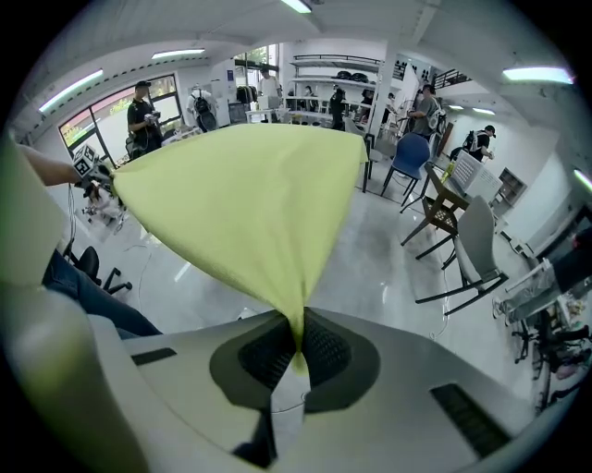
Euclidean distance pixel (385, 316) to the blue chair at (409, 155) ... 233 cm
far object pixel (385, 316) vs the blue chair at (409, 155) ... The blue chair at (409, 155)
pixel (353, 290) or pixel (391, 186) nearer camera ... Pixel (353, 290)
pixel (209, 280) distance from viewpoint ... 117 cm
pixel (383, 290) depth estimate ... 115 cm
pixel (379, 257) camera range ... 137 cm
lens-to-pixel (394, 249) distance ... 143 cm
